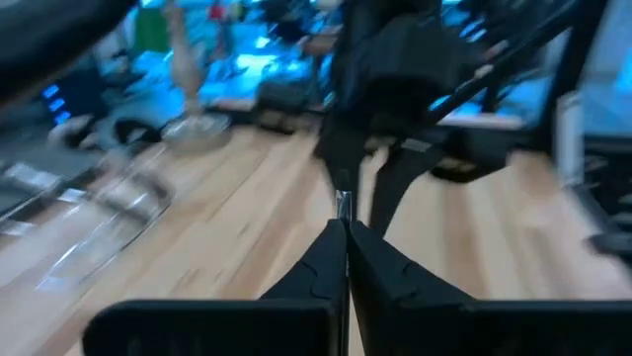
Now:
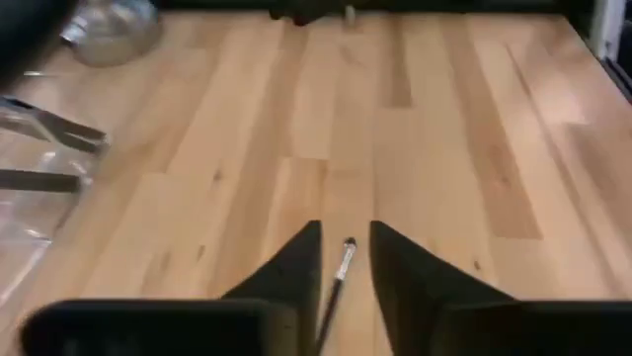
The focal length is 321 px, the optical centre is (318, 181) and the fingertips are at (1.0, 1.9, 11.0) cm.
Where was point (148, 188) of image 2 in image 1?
[193, 231]
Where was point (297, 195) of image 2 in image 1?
[299, 247]
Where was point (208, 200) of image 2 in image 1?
[233, 244]
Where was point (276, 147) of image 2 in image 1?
[291, 216]
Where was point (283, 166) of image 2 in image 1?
[295, 228]
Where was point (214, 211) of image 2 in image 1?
[235, 251]
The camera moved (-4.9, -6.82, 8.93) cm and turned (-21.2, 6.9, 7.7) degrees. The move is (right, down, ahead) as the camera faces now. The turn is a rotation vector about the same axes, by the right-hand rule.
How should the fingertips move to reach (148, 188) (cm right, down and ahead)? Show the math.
In image 1: (193, 231)
Lens distortion: small
With the camera's turn undone = (193, 231) rotated by (21.2, -6.9, -7.7) degrees = (146, 131)
Disparity in y = 131 − 188 = -57 px
Pixels from centre = 131 − 181 = -50 px
Depth = (focal length × move down − pixels from centre × move ahead) / disparity = (321 × (-6.82) − (-50) × 8.93) / (-57) = (-2189.22 − (-446.5)) / (-57) = -1742.72 / (-57) = 30.6 cm
Right of the camera = (x − centre x) × depth / focal length = (148 − 318) × 30.6 / 321 = -16.2 cm
Down from the camera = (y − centre y) × depth / focal length = (188 − 181) × 30.6 / 321 = 0.7 cm
From the fingertips = (right, down, depth) − fingertips = (-16.2, 0.7, 30.6) − (1.0, 1.9, 11.0) = (-17.2, -1.2, 19.6) cm
Between the fingers? no
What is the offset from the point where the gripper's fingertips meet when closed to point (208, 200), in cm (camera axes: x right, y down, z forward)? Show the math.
In image 1: (233, 244)
Lens distortion: small
With the camera's turn undone = (233, 244) rotated by (21.2, -6.9, -7.7) degrees = (192, 138)
Disparity in y = 138 − 200 = -62 px
Pixels from centre = 138 − 181 = -43 px
Depth = (focal length × move down − pixels from centre × move ahead) / disparity = (321 × (-6.82) − (-43) × 8.93) / (-62) = (-2189.22 − (-383.99)) / (-62) = -1805.23 / (-62) = 29.1 cm
Right of the camera = (x − centre x) × depth / focal length = (208 − 318) × 29.1 / 321 = -10.0 cm
Down from the camera = (y − centre y) × depth / focal length = (200 − 181) × 29.1 / 321 = 1.7 cm
From the fingertips = (right, down, depth) − fingertips = (-10.0, 1.7, 29.1) − (1.0, 1.9, 11.0) = (-11.0, -0.2, 18.1) cm
Between the fingers? no
